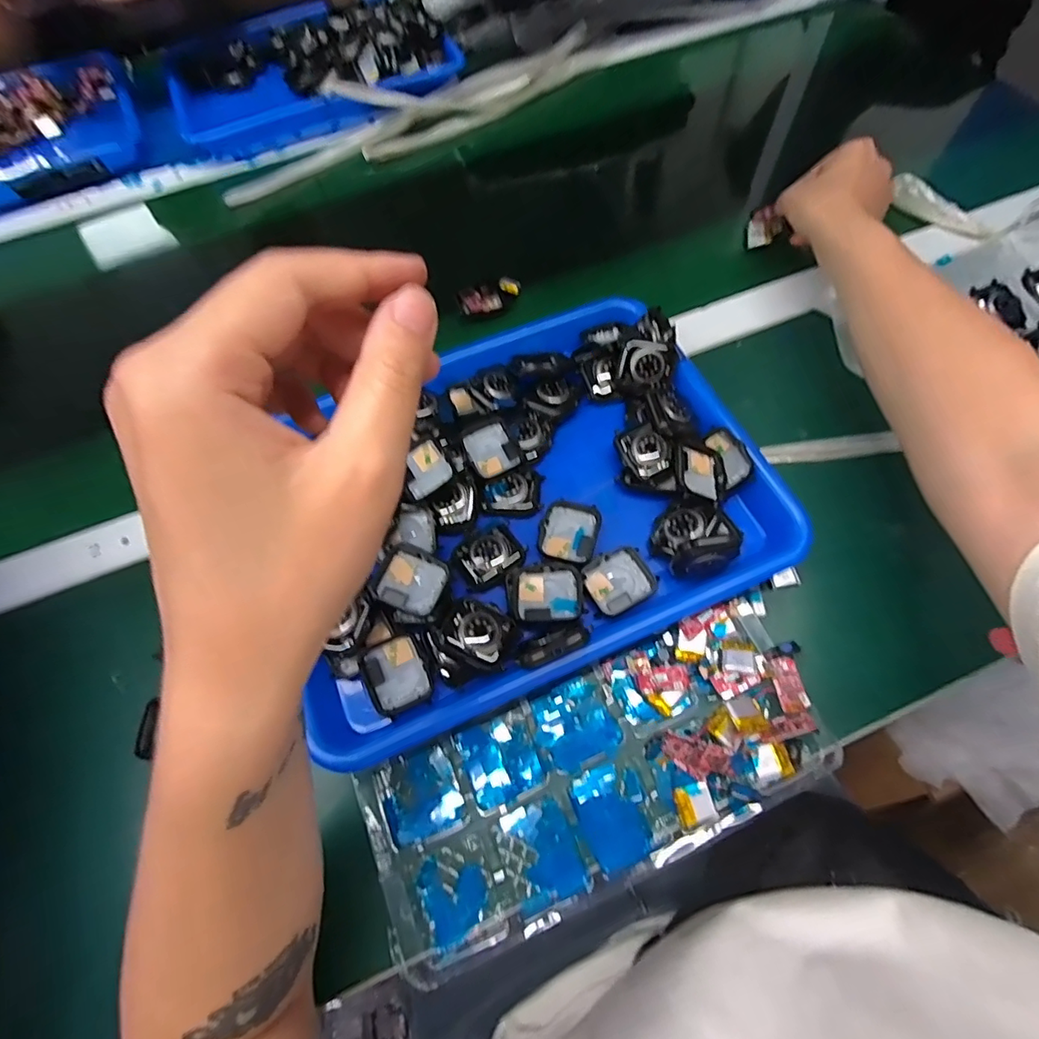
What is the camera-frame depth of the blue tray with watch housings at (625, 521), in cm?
35.6
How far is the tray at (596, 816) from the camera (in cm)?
29.7
